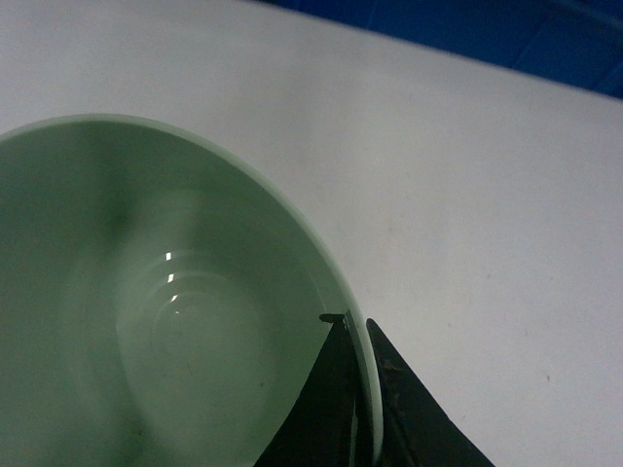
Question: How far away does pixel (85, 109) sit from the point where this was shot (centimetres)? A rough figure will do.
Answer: 23 cm.

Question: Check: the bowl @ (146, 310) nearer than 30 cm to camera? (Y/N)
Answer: Y.

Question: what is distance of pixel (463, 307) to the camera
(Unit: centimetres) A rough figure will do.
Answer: 21 cm.

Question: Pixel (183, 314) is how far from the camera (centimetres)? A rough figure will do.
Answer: 13 cm.

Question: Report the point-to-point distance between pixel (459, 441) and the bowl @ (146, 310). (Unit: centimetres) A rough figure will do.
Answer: 10 cm.

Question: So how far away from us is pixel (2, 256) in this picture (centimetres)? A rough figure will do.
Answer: 10 cm.

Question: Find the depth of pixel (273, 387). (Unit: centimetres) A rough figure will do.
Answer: 12 cm.

